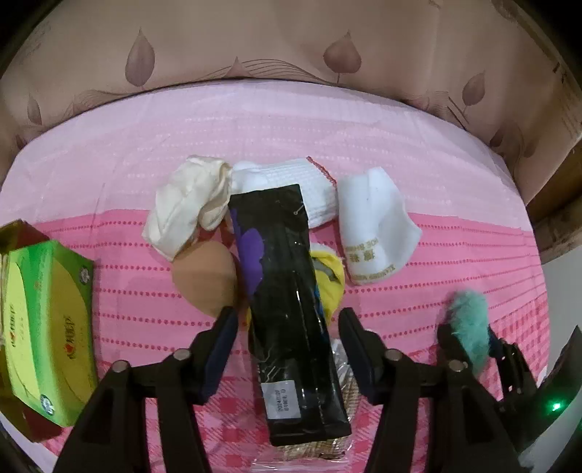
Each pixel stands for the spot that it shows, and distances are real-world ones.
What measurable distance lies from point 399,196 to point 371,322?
0.328 feet

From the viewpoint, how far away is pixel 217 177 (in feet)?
0.374

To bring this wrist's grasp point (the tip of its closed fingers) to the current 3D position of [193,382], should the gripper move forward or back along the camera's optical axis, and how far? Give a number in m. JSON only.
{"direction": "back", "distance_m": 0.066}

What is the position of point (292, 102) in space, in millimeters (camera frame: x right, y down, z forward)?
(7, -183, 233)

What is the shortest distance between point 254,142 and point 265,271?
0.477 feet

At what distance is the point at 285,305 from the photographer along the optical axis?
0.118m

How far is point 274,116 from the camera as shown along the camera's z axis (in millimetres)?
220

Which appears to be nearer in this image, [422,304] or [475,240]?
[422,304]

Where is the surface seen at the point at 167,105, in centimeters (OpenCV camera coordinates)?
(-15.6, -18.9, 21.4)

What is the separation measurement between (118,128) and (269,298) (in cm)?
29.1

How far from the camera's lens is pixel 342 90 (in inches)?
10.09

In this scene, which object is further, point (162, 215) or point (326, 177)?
point (326, 177)

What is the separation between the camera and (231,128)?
20.8cm

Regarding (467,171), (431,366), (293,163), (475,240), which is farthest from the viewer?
(467,171)

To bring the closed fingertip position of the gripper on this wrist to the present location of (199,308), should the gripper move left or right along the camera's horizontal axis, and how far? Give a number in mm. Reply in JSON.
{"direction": "left", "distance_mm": 56}

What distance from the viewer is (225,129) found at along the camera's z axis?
20.6cm

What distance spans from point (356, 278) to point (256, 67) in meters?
0.288

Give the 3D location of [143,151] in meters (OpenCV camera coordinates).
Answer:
(-0.156, -0.107, 0.188)

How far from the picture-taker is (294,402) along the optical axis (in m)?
0.103

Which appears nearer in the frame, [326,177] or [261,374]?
[261,374]

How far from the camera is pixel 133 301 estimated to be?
14.1cm

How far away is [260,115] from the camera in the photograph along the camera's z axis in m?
0.218

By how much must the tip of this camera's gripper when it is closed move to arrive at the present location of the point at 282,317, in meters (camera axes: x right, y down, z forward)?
(-0.003, 0.001, -0.014)

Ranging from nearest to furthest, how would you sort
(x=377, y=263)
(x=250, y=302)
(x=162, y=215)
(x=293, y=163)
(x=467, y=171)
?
1. (x=162, y=215)
2. (x=250, y=302)
3. (x=377, y=263)
4. (x=293, y=163)
5. (x=467, y=171)

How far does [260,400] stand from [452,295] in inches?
7.86

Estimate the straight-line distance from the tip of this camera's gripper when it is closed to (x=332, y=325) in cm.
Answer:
4.7

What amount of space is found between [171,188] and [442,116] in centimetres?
44.0
